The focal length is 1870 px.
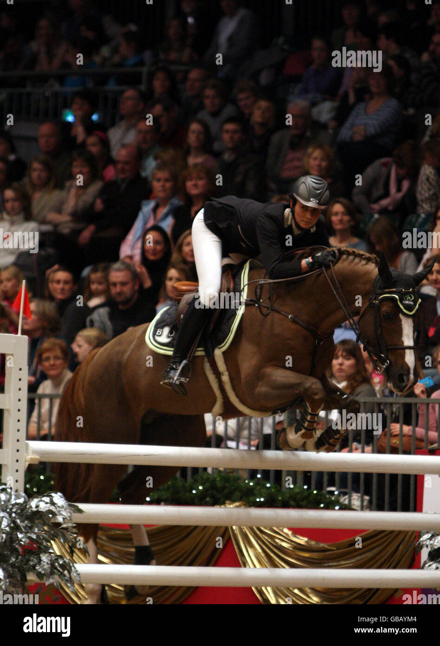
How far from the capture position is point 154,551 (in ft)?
40.9

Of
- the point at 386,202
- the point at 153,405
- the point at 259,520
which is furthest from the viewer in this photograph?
the point at 386,202

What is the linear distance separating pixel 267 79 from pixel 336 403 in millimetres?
11410

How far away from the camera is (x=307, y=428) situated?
9.47m

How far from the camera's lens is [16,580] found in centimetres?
759

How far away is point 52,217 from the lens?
2070 cm

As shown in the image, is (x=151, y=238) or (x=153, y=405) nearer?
(x=153, y=405)

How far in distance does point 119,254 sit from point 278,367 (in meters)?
9.64

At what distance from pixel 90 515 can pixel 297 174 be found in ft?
31.8

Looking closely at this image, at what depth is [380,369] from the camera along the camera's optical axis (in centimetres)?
956

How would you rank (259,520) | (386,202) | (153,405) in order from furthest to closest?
(386,202) → (153,405) → (259,520)

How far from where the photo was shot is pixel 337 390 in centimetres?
1007

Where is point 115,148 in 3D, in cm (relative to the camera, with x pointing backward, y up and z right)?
(-2155, 200, -120)

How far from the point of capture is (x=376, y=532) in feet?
40.1

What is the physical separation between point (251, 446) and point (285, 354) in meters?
3.37

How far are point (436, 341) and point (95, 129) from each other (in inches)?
353

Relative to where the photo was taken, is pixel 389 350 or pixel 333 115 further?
pixel 333 115

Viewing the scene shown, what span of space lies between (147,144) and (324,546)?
926 cm

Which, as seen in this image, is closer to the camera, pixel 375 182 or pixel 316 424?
pixel 316 424

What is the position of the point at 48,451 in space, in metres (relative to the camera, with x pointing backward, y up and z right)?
(-8.50, -0.58, -0.78)

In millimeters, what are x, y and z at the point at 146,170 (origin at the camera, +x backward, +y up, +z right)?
(-20359, 1653, -802)

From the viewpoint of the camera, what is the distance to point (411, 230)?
15.7 metres

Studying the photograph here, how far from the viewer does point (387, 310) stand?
9.52m
